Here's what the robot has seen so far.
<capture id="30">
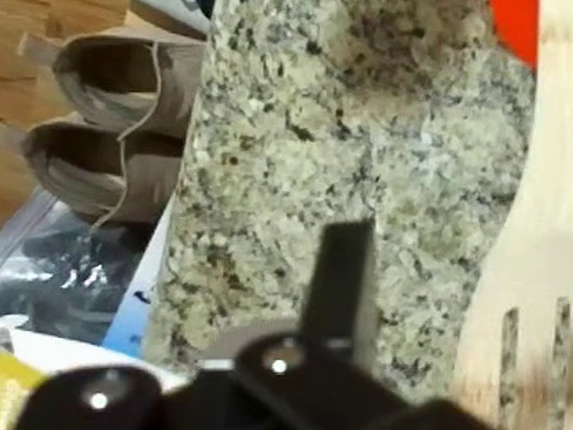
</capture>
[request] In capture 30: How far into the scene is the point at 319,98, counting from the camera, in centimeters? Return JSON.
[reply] {"value_cm": 45}
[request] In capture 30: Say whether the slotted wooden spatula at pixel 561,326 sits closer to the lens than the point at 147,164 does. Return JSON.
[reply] {"value": true}
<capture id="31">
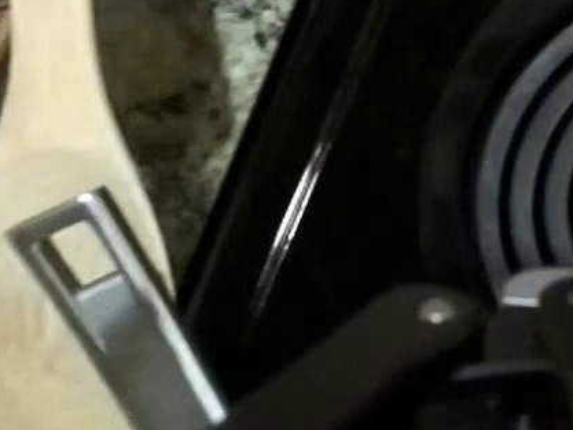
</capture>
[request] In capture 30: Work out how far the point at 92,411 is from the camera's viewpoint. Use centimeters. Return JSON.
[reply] {"value_cm": 11}
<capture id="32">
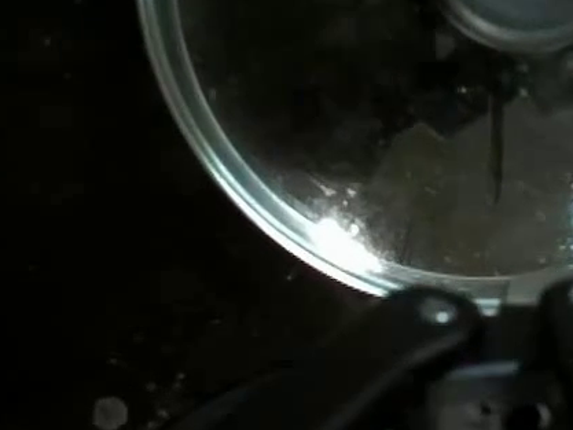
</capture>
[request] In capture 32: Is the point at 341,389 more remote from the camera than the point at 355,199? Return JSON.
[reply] {"value": false}
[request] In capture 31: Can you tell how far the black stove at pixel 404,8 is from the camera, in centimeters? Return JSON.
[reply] {"value_cm": 32}
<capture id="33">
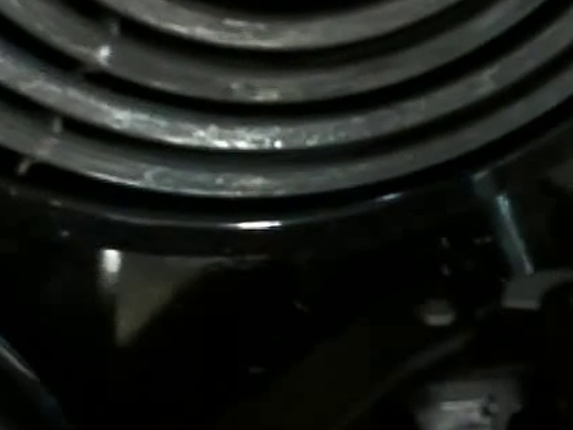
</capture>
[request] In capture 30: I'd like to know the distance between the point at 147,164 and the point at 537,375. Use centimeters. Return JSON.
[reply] {"value_cm": 59}
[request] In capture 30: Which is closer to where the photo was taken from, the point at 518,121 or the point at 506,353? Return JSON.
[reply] {"value": "point at 506,353"}
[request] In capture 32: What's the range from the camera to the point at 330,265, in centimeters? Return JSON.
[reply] {"value_cm": 30}
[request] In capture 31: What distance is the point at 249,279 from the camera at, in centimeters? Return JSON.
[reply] {"value_cm": 35}
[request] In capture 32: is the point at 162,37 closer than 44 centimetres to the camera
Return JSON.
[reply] {"value": true}
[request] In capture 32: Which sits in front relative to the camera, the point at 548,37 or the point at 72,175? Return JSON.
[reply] {"value": "point at 548,37"}
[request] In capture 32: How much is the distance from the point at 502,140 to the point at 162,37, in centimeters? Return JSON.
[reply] {"value_cm": 10}
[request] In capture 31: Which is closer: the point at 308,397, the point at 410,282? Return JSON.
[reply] {"value": "point at 308,397"}
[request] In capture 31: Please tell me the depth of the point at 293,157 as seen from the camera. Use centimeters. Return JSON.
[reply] {"value_cm": 34}
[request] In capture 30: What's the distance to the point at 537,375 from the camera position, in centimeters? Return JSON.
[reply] {"value_cm": 28}
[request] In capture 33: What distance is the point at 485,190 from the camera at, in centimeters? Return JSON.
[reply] {"value_cm": 23}
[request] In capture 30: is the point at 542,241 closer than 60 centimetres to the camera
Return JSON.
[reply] {"value": true}
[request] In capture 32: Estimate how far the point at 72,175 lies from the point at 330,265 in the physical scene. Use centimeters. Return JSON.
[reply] {"value_cm": 9}
